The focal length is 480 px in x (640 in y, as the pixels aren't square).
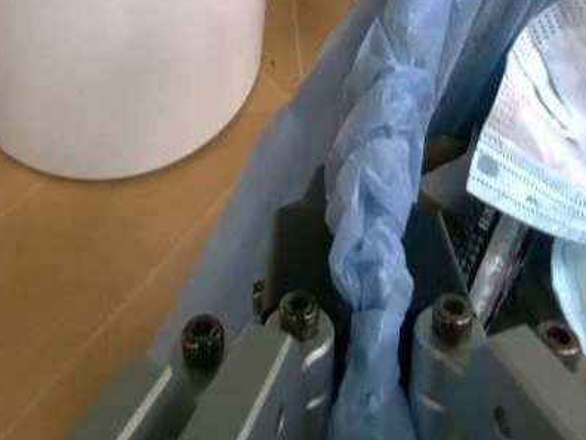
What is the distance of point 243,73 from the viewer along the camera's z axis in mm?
531

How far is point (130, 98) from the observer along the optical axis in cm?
44.2

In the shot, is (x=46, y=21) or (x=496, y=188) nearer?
(x=496, y=188)

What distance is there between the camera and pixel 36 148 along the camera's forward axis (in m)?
0.475

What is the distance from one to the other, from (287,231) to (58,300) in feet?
1.316

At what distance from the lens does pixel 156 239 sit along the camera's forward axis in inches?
19.12

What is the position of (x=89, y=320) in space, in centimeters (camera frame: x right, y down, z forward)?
(-18.5, 6.8, 44.6)

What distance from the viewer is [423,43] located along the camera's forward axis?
115mm

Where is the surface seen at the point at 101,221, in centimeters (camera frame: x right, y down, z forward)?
(-19.2, 0.1, 48.9)

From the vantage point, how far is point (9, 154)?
1.630 feet

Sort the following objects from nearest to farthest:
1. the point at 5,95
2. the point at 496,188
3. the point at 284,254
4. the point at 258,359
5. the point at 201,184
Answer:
the point at 258,359, the point at 284,254, the point at 496,188, the point at 5,95, the point at 201,184

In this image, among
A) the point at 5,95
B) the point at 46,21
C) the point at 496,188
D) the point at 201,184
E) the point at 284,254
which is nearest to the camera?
the point at 284,254

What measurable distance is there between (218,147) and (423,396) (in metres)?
0.471

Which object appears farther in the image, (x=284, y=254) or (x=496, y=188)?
(x=496, y=188)

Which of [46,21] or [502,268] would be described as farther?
[46,21]

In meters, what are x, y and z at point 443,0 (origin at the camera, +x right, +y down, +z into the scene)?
(0.039, -0.042, 0.120)

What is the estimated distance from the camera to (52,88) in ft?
1.379

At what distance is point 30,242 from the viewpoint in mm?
472

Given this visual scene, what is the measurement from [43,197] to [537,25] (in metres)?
0.468

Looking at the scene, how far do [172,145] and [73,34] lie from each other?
135 millimetres

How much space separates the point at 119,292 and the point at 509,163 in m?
0.377

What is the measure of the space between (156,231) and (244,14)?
18.7cm

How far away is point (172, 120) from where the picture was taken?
0.480 m
